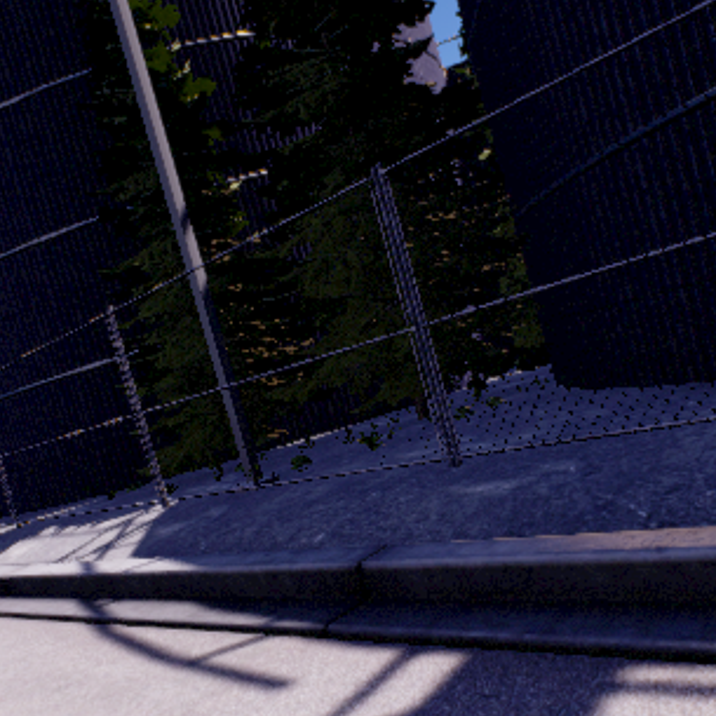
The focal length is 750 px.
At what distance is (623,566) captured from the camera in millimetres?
3348

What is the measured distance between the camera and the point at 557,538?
3803mm

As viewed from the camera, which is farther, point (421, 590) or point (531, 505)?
point (531, 505)

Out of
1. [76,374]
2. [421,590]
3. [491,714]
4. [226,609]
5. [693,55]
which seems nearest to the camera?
[491,714]

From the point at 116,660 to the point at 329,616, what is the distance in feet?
4.92

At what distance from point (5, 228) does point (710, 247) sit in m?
14.8

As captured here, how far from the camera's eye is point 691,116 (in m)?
8.69

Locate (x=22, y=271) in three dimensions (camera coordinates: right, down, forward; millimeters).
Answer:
(-7914, -1981, 17166)

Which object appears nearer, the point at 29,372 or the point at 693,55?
the point at 693,55

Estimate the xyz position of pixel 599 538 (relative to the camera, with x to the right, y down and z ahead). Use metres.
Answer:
(1.13, 0.88, 3.64)

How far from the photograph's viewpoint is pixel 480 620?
11.6 ft

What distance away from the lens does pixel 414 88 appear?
13763 mm

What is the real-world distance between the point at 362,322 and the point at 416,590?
886 centimetres

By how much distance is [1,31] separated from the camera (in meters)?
17.0

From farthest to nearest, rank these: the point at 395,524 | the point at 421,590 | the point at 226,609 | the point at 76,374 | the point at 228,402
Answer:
the point at 76,374 > the point at 228,402 > the point at 395,524 > the point at 226,609 > the point at 421,590

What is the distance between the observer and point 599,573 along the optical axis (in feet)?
11.2

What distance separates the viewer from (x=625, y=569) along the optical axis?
3.34 m

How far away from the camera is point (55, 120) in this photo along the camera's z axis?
1686cm

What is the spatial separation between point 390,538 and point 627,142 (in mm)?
5887

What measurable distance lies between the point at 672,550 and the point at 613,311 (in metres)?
7.67

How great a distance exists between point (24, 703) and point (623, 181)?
28.4 ft

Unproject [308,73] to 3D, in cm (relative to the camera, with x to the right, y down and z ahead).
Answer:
(-93, -479, 1351)

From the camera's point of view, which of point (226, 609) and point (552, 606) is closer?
point (552, 606)
